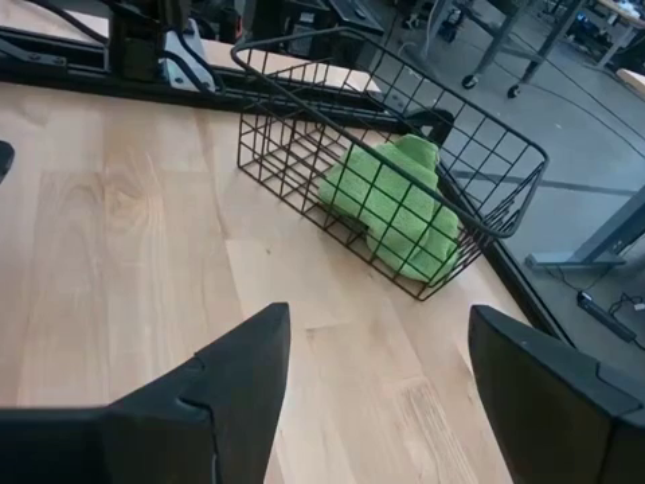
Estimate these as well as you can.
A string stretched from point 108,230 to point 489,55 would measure 340.0 centimeters.
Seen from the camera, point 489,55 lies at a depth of 313.6 centimeters.
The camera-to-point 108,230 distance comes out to 34.8 centimeters.
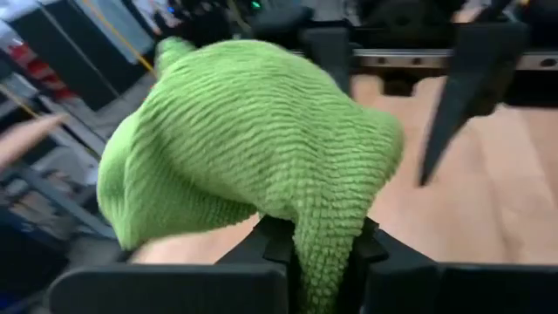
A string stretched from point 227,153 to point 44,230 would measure 274.2 centimeters.
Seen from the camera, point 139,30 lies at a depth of 520.2 centimeters.
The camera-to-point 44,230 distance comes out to 210.9 centimeters.
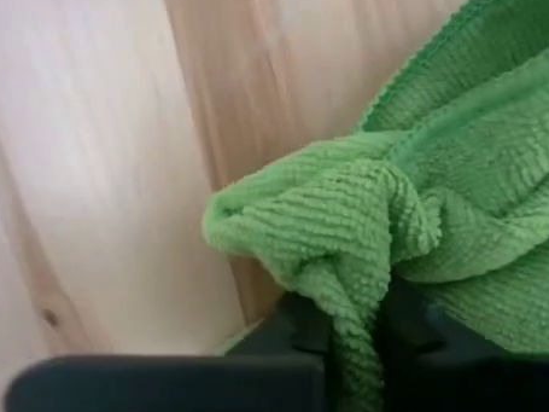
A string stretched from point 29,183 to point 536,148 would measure 11.5 centimeters.
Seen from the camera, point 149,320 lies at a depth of 9.6 centimeters.
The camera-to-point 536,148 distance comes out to 8.9 centimeters.
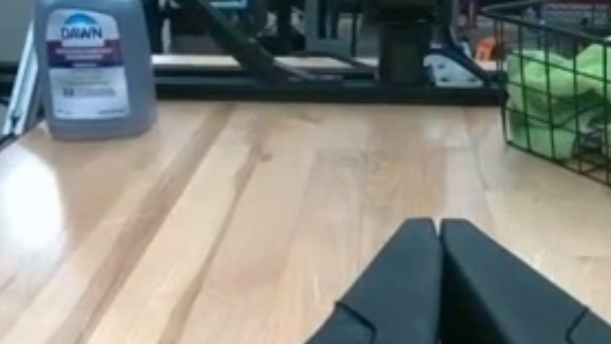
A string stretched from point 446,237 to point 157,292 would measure 36.3 centimeters.
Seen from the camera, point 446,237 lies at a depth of 9.7 centimeters.
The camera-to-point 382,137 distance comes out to 65.1 centimeters.
